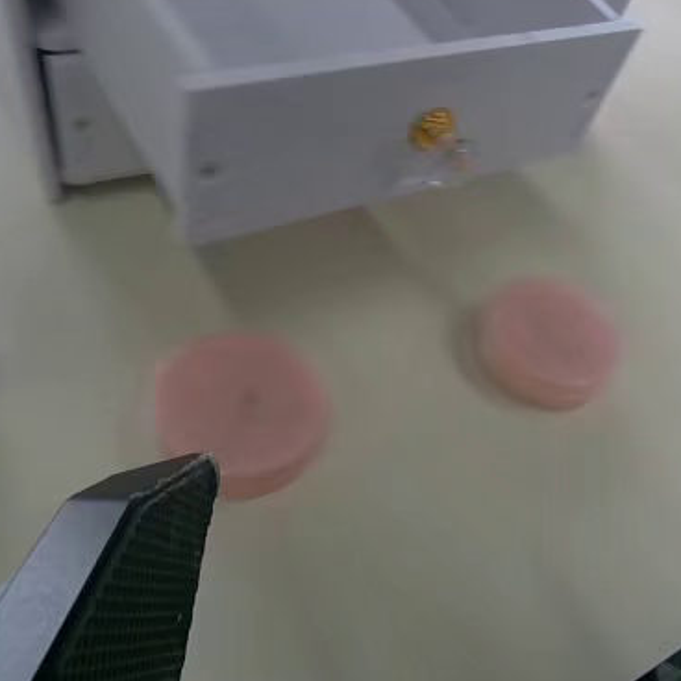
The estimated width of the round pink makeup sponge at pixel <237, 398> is 0.05 m.
